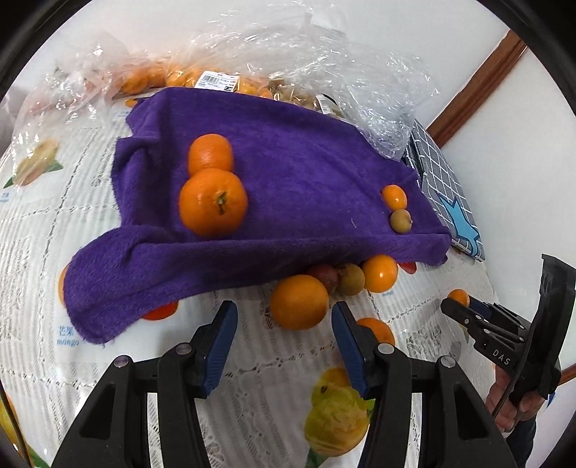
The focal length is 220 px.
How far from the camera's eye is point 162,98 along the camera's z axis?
0.510 ft

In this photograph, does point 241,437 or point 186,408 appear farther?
point 241,437

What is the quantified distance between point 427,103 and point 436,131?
4.10 inches

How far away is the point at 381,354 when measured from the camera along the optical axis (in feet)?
0.234

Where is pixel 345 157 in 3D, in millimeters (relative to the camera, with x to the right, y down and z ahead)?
(86, -130, 284)

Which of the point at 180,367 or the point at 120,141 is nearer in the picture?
the point at 180,367

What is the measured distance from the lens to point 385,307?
6.96 inches

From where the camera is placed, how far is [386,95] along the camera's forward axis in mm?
270

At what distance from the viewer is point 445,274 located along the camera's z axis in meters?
0.251

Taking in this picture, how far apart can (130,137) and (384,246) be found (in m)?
0.200

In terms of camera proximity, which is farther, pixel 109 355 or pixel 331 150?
pixel 331 150

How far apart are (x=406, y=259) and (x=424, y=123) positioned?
1.951 ft

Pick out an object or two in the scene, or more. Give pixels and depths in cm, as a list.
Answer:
- tablecloth (252, 378): 10.9 cm
- orange (299, 301): 11.6 cm

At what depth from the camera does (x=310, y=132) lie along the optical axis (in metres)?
0.269

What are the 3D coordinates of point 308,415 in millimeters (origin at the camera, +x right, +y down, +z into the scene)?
(15, 100, 106)

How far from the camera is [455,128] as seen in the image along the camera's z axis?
0.456 m

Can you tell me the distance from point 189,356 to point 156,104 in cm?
20.7

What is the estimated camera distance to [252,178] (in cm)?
18.5
